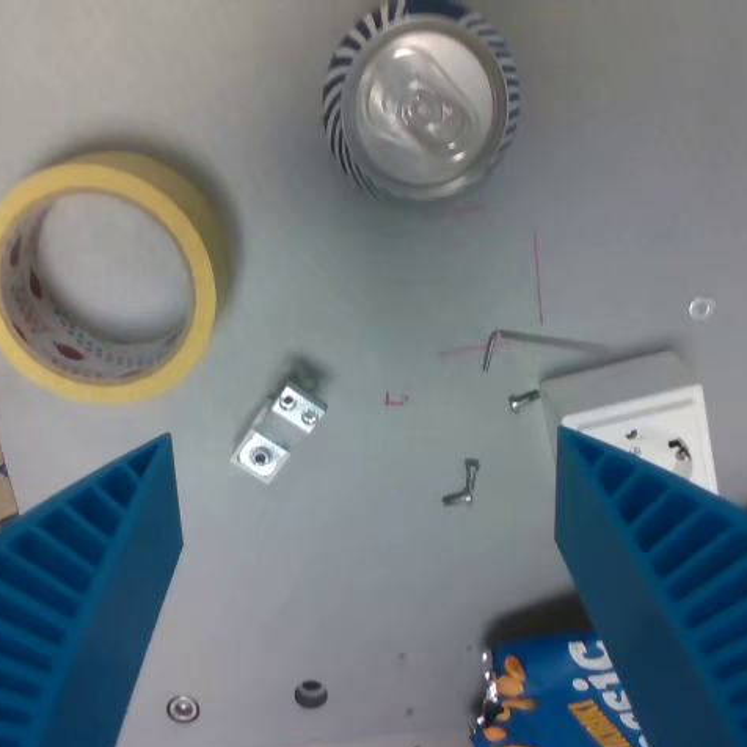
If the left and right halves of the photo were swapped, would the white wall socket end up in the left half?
yes

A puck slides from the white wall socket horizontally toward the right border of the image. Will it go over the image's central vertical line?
no

